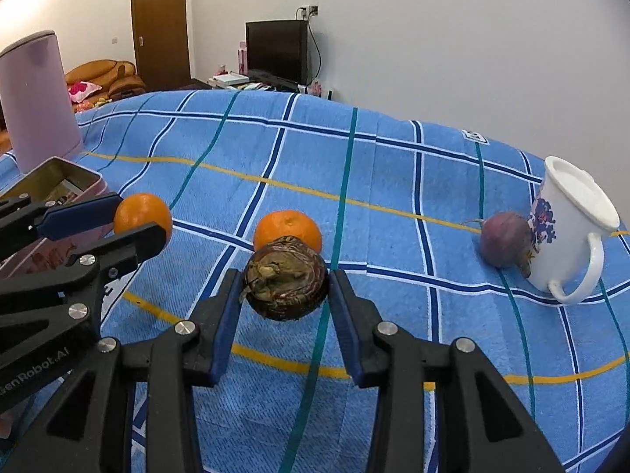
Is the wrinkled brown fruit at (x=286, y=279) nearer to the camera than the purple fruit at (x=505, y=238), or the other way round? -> The wrinkled brown fruit is closer to the camera.
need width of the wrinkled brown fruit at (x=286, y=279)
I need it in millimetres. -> About 37 mm, judging by the image.
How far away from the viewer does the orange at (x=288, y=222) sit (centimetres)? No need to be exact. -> Somewhere near 18 cm.
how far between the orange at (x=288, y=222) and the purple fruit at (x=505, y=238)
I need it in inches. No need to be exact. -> It's about 7 in.
